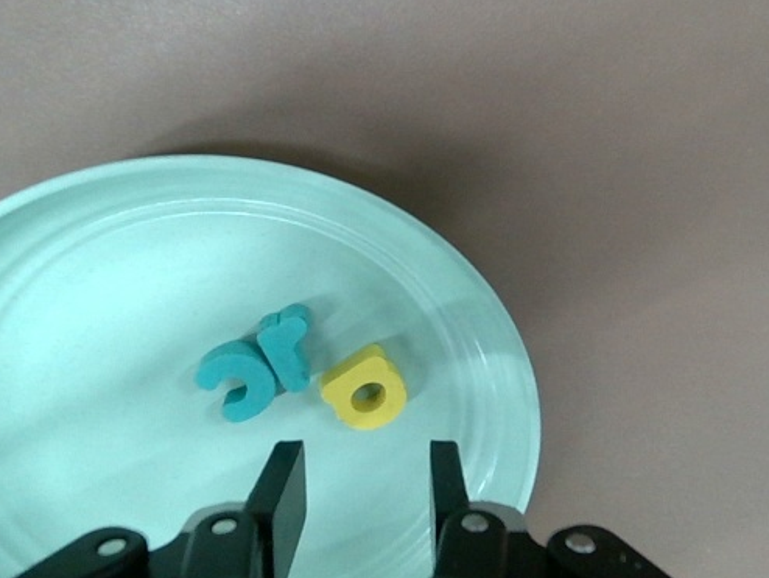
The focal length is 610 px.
**Question:** To have my jaws aim straight at the plate located at <61, 318>, which way in my camera view: up or down? Answer in a sentence.
**Answer:** That's a move up.

**Question:** How far from the camera would you say the plate located at <61, 318> is? Measure in inches. Tell me briefly.
**Answer:** Looks like 7.0 inches.

**Question:** How far apart sideways are the gripper tips and the plate located at <61, 318>, and in what direction? Measure in inches. Tell me briefly.
**Answer:** About 3.6 inches left.

